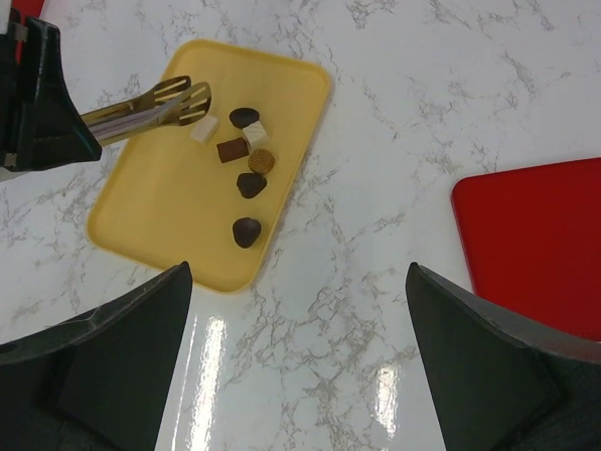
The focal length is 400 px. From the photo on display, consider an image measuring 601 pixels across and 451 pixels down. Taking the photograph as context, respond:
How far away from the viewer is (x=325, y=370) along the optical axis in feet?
1.31

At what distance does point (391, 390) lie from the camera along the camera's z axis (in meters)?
0.39

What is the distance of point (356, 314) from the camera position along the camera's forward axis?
41.1cm

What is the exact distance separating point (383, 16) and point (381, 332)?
41.1 cm

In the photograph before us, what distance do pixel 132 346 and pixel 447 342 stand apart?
8.4 centimetres

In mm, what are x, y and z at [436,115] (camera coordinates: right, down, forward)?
(164, -133, 469)

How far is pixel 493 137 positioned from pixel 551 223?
0.12m

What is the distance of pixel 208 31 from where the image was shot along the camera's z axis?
54.8cm

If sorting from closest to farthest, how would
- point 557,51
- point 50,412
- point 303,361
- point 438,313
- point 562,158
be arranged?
point 50,412, point 438,313, point 303,361, point 562,158, point 557,51

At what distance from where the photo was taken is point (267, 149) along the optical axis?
47.7 centimetres

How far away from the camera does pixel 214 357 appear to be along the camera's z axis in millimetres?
414

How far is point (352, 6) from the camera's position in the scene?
0.53 meters

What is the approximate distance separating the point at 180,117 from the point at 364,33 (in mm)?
276

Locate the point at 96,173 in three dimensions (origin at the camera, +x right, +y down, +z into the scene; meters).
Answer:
(-0.261, -0.066, 0.498)

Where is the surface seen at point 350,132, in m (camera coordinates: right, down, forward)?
(0.061, -0.113, 0.475)

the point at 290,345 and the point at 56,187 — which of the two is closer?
the point at 290,345

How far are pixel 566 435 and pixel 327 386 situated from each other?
1.164 ft

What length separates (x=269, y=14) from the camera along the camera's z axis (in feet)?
1.79

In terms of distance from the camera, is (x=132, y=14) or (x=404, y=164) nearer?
(x=404, y=164)

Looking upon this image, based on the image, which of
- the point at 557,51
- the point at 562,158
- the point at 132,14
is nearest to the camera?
the point at 562,158

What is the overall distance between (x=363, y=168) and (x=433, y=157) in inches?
3.20

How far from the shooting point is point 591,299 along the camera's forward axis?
0.38m

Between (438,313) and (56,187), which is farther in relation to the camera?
(56,187)
